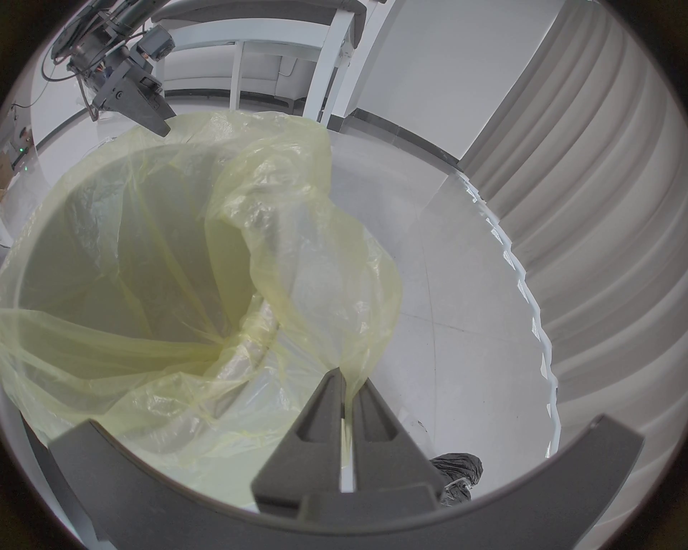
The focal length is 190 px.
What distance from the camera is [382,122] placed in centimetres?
140.9

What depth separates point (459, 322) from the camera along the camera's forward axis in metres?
0.443

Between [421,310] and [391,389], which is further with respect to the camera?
[421,310]

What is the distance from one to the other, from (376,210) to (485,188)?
1.250 metres

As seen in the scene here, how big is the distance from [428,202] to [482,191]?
2.890 feet

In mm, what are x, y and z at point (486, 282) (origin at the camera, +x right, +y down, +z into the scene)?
(542, 24, 605)

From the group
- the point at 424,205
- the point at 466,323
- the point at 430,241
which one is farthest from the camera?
the point at 424,205

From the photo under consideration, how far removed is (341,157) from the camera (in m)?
0.751

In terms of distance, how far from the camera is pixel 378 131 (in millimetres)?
1337

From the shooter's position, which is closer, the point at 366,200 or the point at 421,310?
the point at 421,310

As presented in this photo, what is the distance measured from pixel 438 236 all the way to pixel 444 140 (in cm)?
152.6

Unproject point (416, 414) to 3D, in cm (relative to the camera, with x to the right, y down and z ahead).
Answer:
(13.4, 25.7, 28.4)

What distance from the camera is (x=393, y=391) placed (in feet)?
0.979

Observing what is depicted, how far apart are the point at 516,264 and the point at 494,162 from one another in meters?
0.910

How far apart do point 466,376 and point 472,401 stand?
0.204 feet

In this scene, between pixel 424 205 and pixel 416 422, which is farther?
pixel 424 205

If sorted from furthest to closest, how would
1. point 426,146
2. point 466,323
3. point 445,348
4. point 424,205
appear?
point 426,146 → point 424,205 → point 466,323 → point 445,348

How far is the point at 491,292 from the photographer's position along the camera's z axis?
0.583 metres

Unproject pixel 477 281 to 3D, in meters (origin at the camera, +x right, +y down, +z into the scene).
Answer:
(0.481, 0.019, 0.584)

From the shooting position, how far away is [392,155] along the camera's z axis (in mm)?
1023

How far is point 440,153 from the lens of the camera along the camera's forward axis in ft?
5.003

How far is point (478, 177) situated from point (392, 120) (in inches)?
36.30

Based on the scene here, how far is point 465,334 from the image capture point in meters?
0.428
